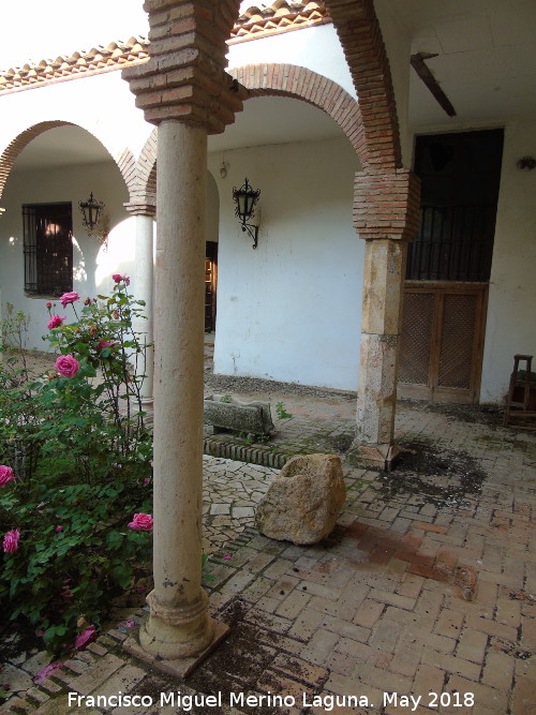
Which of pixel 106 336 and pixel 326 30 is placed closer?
pixel 106 336

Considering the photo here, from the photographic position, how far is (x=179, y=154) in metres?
2.24

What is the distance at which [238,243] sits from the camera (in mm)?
9531

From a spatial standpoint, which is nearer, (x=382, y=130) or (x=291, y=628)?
(x=291, y=628)

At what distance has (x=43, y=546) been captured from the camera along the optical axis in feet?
8.80

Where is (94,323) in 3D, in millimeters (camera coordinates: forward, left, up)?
(3533, 1223, 242)

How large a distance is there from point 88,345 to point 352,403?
5292mm

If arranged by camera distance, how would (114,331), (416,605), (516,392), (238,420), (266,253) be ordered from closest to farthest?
(416,605) → (114,331) → (238,420) → (516,392) → (266,253)

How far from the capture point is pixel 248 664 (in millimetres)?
2426

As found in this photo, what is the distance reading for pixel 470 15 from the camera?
15.1 ft

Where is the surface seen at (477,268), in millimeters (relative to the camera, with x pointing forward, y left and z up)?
(7805, -3270, 1388)

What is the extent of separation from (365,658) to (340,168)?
762 cm

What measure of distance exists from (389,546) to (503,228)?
5698 mm

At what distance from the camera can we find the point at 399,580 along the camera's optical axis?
3184 millimetres

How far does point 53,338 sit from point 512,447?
204 inches

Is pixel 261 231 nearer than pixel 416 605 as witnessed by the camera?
No

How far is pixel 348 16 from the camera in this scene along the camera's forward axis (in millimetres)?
4117

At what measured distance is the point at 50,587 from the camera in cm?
284

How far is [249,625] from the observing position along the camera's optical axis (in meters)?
2.70

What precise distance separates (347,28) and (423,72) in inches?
77.5

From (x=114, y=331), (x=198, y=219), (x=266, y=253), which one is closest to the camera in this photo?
(x=198, y=219)

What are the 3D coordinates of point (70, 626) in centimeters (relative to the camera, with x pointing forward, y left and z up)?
(271, 107, -146)

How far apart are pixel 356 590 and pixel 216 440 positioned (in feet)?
9.40
